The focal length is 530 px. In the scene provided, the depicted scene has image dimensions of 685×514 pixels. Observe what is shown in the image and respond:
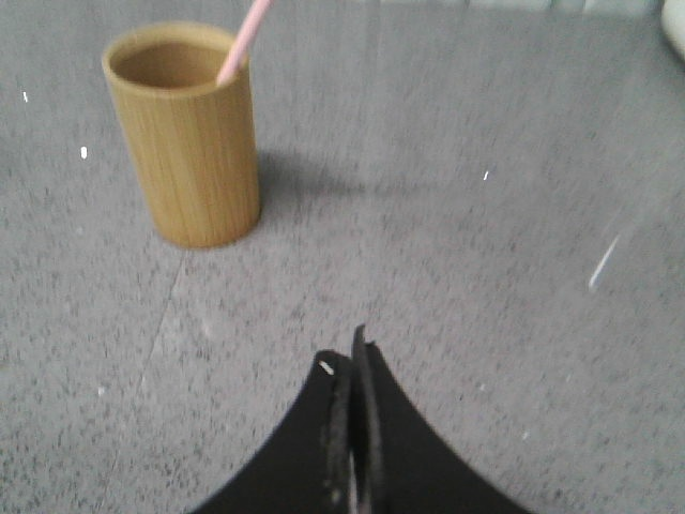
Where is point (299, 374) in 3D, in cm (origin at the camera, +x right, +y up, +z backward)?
(-2.4, -7.8, -31.6)

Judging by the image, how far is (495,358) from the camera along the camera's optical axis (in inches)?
12.91

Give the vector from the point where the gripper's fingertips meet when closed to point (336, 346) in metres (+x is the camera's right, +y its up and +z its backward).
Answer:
(-0.005, -0.032, -0.212)

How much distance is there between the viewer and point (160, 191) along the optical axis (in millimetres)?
335

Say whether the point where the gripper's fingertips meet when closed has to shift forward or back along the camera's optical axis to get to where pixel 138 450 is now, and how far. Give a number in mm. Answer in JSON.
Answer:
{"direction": "forward", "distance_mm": 167}

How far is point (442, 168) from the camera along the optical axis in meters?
0.447

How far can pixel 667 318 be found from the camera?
0.353m

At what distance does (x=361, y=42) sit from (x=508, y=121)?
194 millimetres

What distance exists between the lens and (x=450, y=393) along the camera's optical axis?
12.24 inches

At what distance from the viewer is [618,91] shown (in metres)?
0.539

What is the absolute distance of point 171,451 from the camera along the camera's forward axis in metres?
0.284

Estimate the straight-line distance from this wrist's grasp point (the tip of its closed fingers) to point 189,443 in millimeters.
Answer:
204

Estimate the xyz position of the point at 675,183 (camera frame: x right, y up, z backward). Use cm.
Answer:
(28.1, 5.1, -44.5)

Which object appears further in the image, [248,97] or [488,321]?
[488,321]

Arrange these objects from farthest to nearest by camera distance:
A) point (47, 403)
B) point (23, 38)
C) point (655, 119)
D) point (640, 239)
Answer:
point (23, 38) > point (655, 119) > point (640, 239) > point (47, 403)

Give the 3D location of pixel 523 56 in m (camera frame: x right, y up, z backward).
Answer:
(0.201, 0.205, -0.579)

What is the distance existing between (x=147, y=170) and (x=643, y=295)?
0.339 metres

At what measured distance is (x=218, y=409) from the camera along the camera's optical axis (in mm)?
300

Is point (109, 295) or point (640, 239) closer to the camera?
point (109, 295)

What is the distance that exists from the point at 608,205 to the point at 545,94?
0.159m

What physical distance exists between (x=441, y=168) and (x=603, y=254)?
0.461 ft

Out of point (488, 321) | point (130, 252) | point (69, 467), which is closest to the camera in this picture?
point (69, 467)

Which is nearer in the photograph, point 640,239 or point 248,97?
point 248,97

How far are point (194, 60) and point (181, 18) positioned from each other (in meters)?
0.312

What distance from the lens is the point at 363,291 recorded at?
14.07 inches

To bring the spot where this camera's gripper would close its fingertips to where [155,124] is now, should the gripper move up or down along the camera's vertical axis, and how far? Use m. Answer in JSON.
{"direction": "up", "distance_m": 0.098}

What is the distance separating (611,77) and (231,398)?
50.5 centimetres
